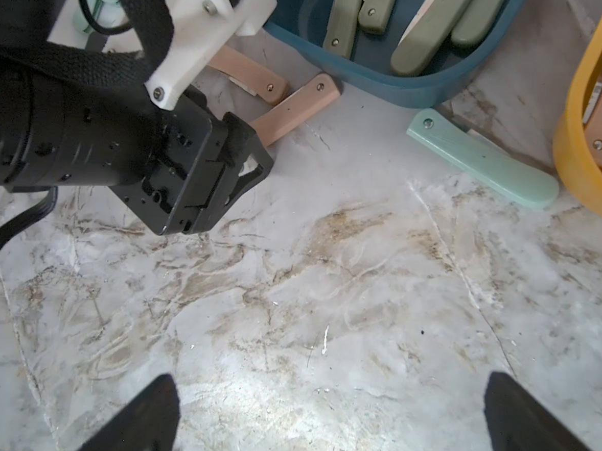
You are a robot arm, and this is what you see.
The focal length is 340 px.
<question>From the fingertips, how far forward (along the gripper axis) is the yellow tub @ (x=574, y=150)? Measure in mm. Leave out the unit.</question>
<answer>82</answer>
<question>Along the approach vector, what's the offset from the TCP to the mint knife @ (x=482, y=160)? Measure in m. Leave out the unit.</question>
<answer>0.141</answer>
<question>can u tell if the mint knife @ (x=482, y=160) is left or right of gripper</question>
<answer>right</answer>
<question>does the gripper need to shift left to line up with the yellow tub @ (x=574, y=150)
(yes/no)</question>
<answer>no</answer>
